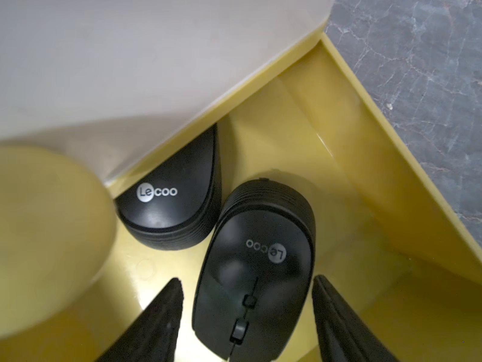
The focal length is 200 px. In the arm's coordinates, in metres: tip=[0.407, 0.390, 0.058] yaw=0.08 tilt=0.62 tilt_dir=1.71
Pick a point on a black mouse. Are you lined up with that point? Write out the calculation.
Black mouse: pixel (260, 259)
Spot straight below the gripper: (243, 292)
Gap right in the image ≈ 0.007 m
Gap up in the image ≈ 0.014 m
Image right, in the arm's axes = (cos(yaw), sin(yaw)) = (cos(0.08), sin(0.08)) = (0.997, 0.080)
Image up, in the arm's axes = (-sin(yaw), cos(yaw)) = (-0.080, 0.997)
Move = gap right * image right + gap up * image up = 0.007 * (0.997, 0.080) + 0.014 * (-0.080, 0.997) = (0.006, 0.015) m
Goal = tip + move = (0.407, 0.390) + (0.006, 0.015) = (0.413, 0.405) m
Length of the move = sqrt(0.006^2 + 0.015^2) = 0.016 m
Lined up (within 0.02 m)? 0.016 < 0.02, so yes
